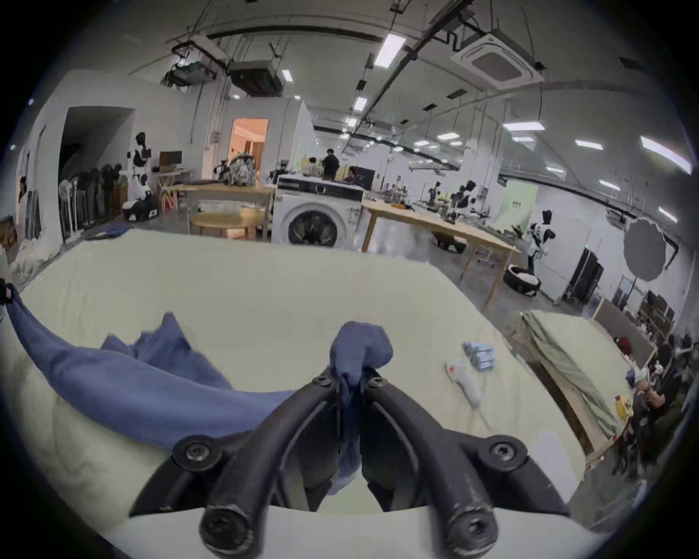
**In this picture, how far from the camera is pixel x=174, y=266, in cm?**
55.0cm.

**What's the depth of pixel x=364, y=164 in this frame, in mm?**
7080mm.

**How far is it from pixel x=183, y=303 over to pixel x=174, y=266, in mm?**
238mm.

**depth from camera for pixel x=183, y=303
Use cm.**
42.8cm.

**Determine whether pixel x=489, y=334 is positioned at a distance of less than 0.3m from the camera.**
Nope.

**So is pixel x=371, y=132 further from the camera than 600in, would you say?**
Nope.

